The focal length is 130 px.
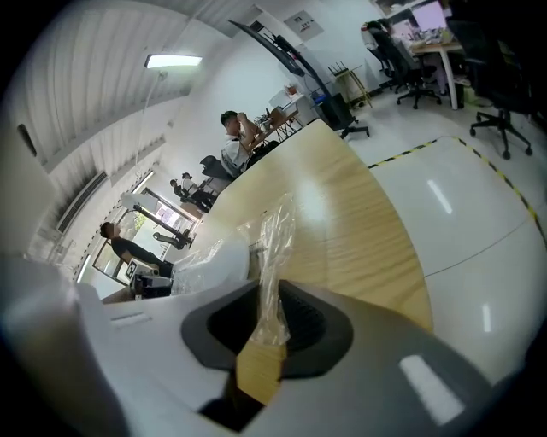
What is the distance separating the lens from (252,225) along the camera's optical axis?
24.0 cm

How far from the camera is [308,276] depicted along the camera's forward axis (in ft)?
0.375

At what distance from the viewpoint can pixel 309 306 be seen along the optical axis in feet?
0.219

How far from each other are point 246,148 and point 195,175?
11.215 feet

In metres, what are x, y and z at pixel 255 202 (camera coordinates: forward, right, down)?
(0.293, -0.037, -0.033)

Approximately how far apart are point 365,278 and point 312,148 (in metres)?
0.275

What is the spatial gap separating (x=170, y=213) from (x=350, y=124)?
225.47 inches

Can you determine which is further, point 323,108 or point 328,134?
point 323,108

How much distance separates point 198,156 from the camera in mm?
3348

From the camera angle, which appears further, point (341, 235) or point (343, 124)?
point (343, 124)

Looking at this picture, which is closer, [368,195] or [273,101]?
[368,195]

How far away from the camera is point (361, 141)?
4.001 feet

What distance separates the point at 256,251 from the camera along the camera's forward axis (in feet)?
0.579

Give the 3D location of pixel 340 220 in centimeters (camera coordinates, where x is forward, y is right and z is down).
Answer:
(12.5, 7.2, 0.4)

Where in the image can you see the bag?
(272, 239)

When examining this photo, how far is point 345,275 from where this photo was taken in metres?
0.092

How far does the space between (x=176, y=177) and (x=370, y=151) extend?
17.854 feet

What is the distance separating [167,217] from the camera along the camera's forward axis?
3971 millimetres
